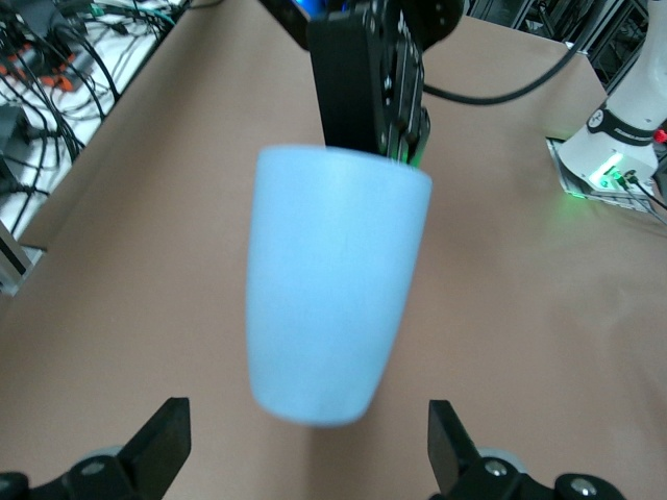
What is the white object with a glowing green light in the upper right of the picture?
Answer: The base of a robot arm
How much farther off is pixel (x=397, y=344) than pixel (x=298, y=248) in centimeters?
Answer: ~41.7 cm
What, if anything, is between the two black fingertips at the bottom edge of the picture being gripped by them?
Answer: Those two fingertips are open and aren't gripping anything.
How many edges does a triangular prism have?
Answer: A triangular prism has nine edges.
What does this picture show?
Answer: A light blue cup hangs from a black robot gripper above a brown surface, with two black gripper fingers at the bottom, a white robot arm at the upper right and tangled cables at the upper left.
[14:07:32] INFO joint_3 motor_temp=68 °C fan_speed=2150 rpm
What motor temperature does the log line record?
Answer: The log line records a motor temperature of 68 °C.
